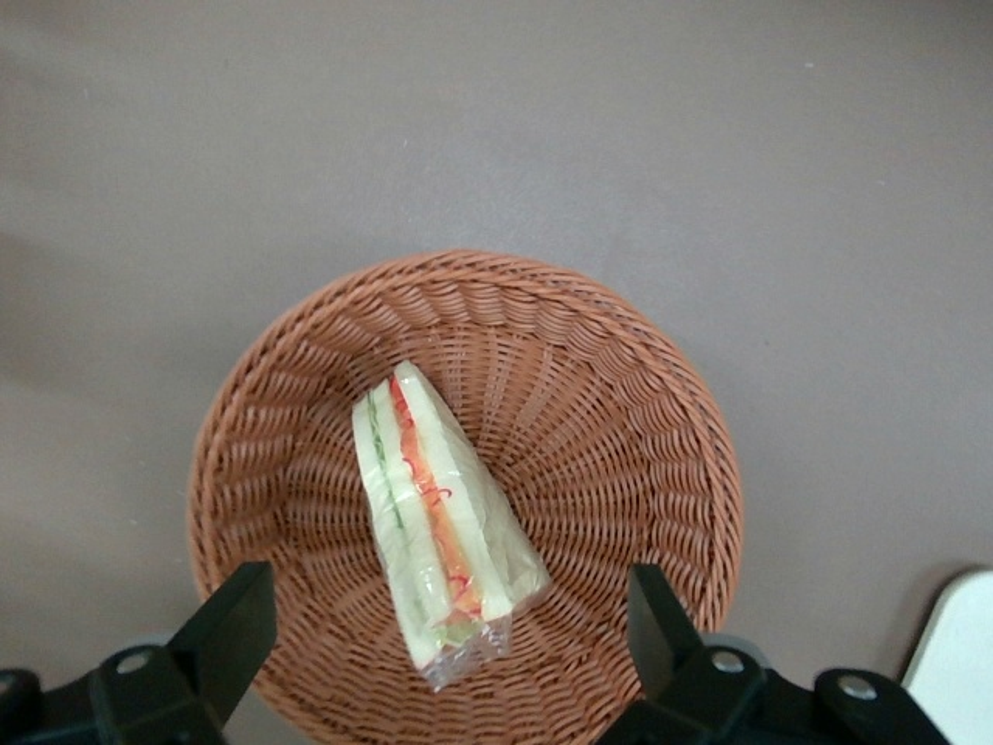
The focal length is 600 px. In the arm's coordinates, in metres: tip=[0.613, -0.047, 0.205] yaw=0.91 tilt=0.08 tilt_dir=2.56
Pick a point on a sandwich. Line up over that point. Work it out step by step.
Sandwich: at (436, 536)
Going straight down, the gripper lands at: (475, 468)
Offset right in the image ≈ -0.016 m
Offset up in the image ≈ -0.024 m
Image right, in the arm's axes = (cos(yaw), sin(yaw)) = (cos(0.91), sin(0.91)) = (0.614, 0.790)
Image up, in the arm's axes = (-sin(yaw), cos(yaw)) = (-0.790, 0.614)
Move = offset right × image right + offset up × image up = -0.016 × (0.614, 0.790) + (-0.024) × (-0.790, 0.614) = (0.009, -0.027) m
New position = tip + move = (0.613, -0.047) + (0.009, -0.027) = (0.622, -0.074) m
Length of the move = √(0.009² + (-0.027)²) = 0.028 m
Lined up before moving (within 0.02 m)? 0.028 ≥ 0.02, so no
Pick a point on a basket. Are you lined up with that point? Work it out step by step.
Basket: at (621, 404)
Going straight down, the gripper lands at: (475, 468)
Offset right in the image ≈ 0.081 m
Offset up in the image ≈ 0.023 m
Image right, in the arm's axes = (cos(yaw), sin(yaw)) = (cos(0.91), sin(0.91)) = (0.614, 0.790)
Image up, in the arm's axes = (-sin(yaw), cos(yaw)) = (-0.790, 0.614)
Move = offset right × image right + offset up × image up = 0.081 × (0.614, 0.790) + 0.023 × (-0.790, 0.614) = (0.032, 0.078) m
New position = tip + move = (0.613, -0.047) + (0.032, 0.078) = (0.645, 0.031) m
Length of the move = √(0.032² + 0.078²) = 0.084 m
Lined up (within 0.02 m)? 0.084 ≥ 0.02, so no
